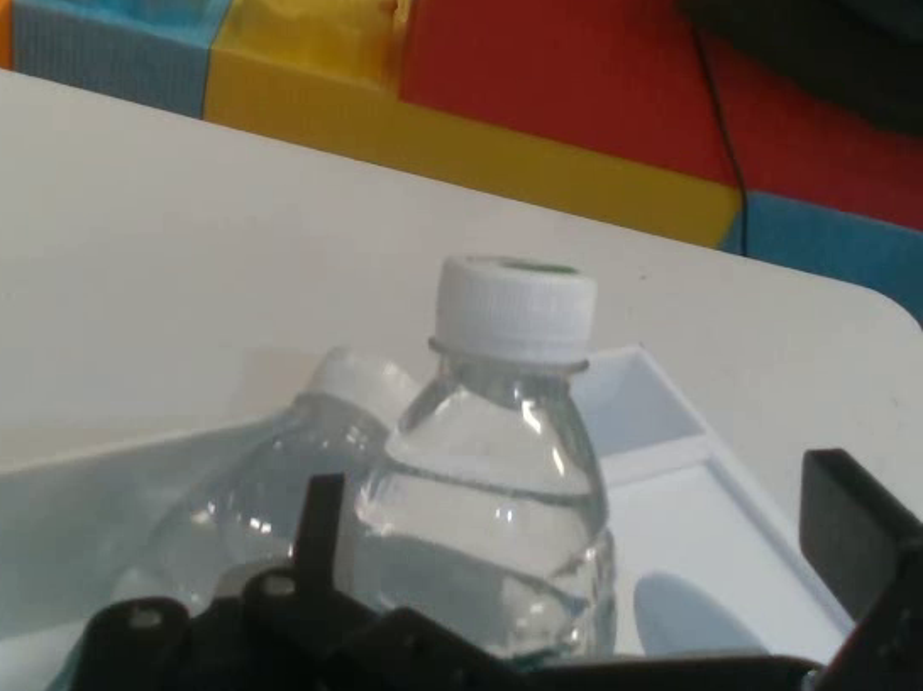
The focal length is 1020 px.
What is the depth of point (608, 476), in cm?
30.6
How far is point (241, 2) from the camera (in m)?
0.809
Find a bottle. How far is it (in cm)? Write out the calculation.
Location: (480, 507)
Endpoints: (378, 462), (596, 462)
Apparent size = 596 - 378 = 218 px
Real size ~ 4.5 cm
Distance = focal length * real size / apparent size = 1020 * 4.5 / 218 = 21.1 cm
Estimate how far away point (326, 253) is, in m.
0.478
